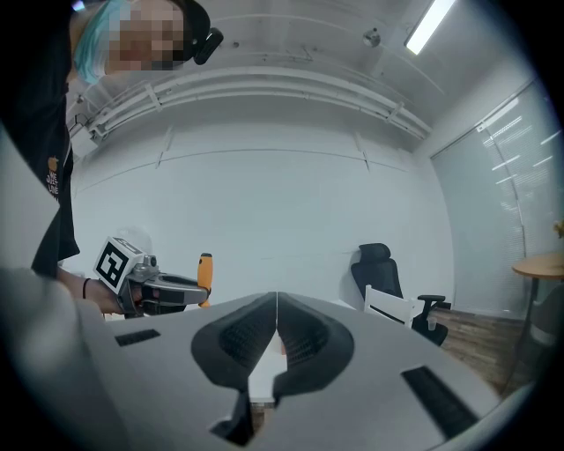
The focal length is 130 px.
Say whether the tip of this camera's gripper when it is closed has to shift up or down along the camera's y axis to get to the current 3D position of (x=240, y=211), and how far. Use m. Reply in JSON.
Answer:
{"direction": "up", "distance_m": 0.173}

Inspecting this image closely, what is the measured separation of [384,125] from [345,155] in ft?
5.391

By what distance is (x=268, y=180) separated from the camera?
1.212 meters

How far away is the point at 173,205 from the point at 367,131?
9.165 feet

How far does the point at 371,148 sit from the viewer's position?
1535 millimetres

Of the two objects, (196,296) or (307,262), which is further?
(307,262)

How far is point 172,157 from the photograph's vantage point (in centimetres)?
115.7

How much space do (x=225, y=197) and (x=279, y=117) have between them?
4.219 feet

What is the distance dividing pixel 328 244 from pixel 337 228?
0.589 ft

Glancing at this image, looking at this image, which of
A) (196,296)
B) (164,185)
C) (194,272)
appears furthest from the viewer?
(164,185)

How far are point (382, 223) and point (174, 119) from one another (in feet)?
10.081

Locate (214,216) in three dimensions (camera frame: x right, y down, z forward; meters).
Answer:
(-0.577, -0.082, 1.084)

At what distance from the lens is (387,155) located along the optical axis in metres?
1.563

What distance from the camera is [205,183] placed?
1.136 m

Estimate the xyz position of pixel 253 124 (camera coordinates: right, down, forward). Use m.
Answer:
(-0.334, -1.223, 1.365)

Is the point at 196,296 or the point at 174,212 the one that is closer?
the point at 196,296

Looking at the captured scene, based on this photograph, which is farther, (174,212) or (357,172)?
(357,172)

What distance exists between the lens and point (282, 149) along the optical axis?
1.313 m

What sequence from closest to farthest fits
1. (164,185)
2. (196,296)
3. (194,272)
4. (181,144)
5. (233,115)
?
(196,296), (194,272), (164,185), (181,144), (233,115)

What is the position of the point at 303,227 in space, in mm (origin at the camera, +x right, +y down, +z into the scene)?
(198, 18, 1156)

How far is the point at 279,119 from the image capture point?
143.5cm

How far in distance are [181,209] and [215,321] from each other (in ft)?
4.418

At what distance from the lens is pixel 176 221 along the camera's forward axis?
103.1 cm

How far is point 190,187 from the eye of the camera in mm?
1112

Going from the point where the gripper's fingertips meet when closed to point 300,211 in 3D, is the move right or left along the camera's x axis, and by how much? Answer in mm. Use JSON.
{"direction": "right", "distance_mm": 177}

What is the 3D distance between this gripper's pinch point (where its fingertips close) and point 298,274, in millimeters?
1034

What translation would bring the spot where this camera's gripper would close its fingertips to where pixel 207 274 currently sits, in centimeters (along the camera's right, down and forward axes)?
(-12.0, 3.1, 9.9)
